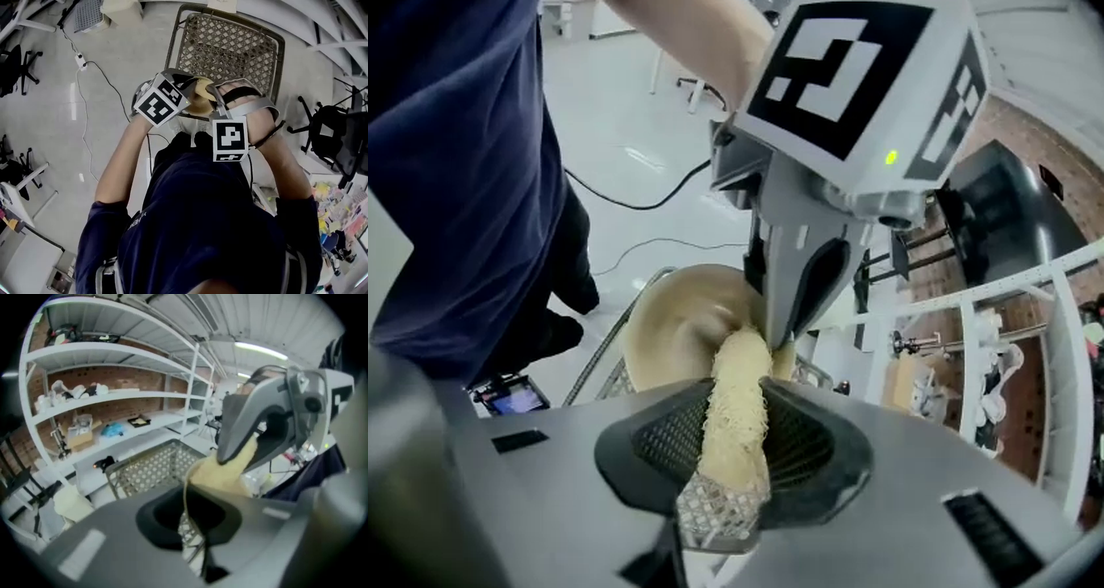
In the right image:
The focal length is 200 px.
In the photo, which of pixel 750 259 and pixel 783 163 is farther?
pixel 750 259

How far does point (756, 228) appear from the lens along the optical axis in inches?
4.41

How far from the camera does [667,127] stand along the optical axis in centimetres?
117.6

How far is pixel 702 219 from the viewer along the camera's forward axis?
1.13 metres

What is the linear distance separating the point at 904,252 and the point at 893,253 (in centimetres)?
13.9

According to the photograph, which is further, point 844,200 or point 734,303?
point 734,303

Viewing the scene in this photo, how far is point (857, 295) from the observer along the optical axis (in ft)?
5.10

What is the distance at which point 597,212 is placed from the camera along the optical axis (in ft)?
2.89

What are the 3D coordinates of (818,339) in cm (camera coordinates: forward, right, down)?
(116.1, 50.1, 28.3)

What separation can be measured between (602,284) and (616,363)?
65.2cm

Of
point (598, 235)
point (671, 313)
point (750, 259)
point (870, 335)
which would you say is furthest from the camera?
point (870, 335)

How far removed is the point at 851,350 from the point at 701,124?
82.34 inches

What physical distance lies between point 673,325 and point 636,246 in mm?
945

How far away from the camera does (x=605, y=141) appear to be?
963 mm

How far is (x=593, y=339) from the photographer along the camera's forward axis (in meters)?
0.76

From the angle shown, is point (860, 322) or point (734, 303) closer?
point (734, 303)

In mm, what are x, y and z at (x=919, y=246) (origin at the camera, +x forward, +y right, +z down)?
(1087, 1312, -317)

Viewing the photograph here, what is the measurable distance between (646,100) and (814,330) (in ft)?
7.38

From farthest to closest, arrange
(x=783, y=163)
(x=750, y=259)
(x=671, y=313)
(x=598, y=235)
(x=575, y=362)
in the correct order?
(x=598, y=235) > (x=575, y=362) > (x=671, y=313) > (x=750, y=259) > (x=783, y=163)

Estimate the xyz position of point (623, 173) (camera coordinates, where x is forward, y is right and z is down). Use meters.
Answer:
(0.982, -0.684, -0.712)

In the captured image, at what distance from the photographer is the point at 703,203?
1155 millimetres

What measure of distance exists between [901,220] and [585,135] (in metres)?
1.73

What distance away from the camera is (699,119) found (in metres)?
1.32
